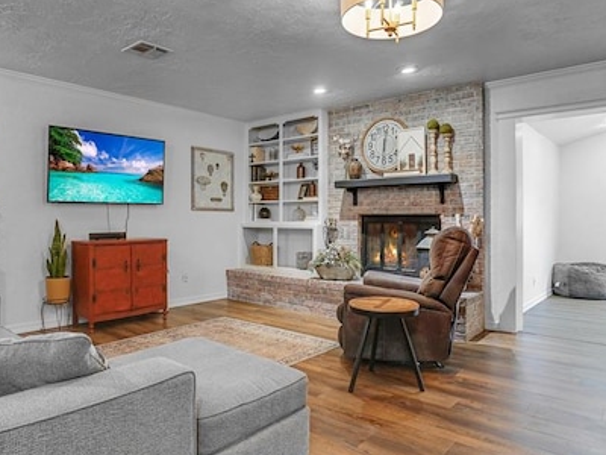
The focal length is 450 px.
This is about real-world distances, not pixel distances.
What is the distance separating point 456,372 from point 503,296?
148 cm

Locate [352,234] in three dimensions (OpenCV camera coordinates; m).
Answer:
(0.57, 0.08, 5.23)

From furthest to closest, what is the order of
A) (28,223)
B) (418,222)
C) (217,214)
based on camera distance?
(217,214) > (418,222) > (28,223)

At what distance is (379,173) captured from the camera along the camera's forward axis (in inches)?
197

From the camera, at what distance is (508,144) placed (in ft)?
14.1

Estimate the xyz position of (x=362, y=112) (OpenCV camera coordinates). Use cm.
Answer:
(69, -133, 517)

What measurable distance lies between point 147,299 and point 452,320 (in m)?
3.01

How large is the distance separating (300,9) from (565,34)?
6.28 ft

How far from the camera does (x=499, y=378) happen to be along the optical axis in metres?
3.04

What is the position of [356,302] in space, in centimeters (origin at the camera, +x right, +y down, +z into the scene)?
(34, 48, 287)

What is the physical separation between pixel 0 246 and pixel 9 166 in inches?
28.6

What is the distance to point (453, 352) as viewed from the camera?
365cm

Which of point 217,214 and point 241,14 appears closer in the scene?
point 241,14

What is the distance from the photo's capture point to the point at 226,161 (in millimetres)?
5976

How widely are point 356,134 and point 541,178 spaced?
9.25 feet

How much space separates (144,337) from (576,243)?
20.5ft

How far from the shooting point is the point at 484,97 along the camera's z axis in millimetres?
4364

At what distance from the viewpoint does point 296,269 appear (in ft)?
19.1

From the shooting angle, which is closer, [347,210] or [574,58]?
[574,58]

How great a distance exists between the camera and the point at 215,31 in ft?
10.1

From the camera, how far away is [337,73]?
4.04m

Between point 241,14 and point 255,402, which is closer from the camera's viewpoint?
point 255,402

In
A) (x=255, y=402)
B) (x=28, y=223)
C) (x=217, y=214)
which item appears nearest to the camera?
(x=255, y=402)
